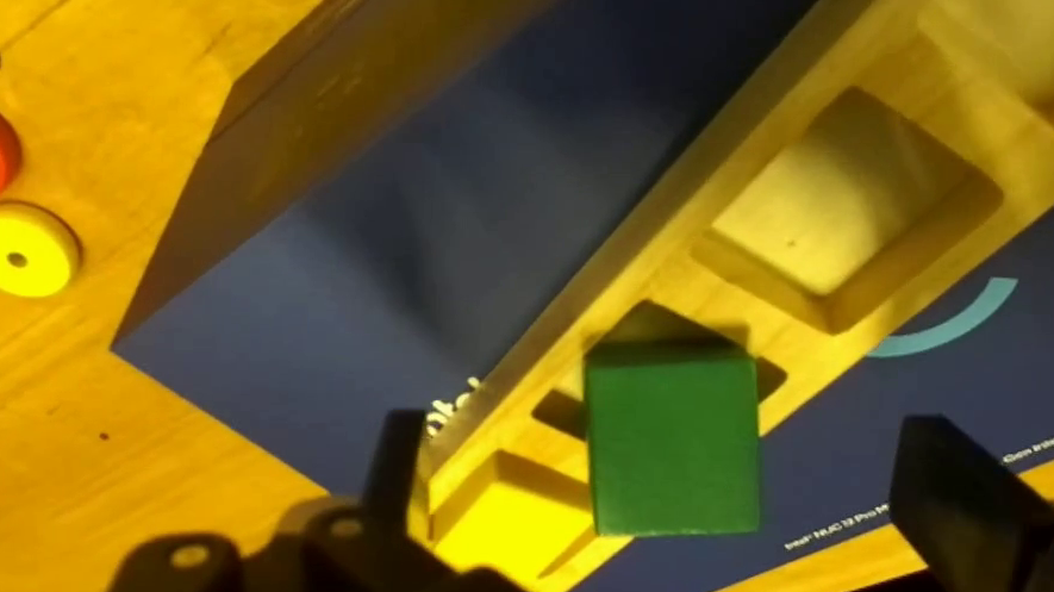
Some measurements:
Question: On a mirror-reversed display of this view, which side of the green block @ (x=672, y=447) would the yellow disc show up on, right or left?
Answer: Right.

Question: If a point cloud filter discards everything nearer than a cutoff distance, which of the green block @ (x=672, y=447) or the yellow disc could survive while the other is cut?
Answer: The yellow disc.

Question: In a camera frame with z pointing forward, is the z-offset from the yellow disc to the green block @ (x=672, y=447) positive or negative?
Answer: Negative.

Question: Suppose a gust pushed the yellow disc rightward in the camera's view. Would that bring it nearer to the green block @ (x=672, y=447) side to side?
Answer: Yes.

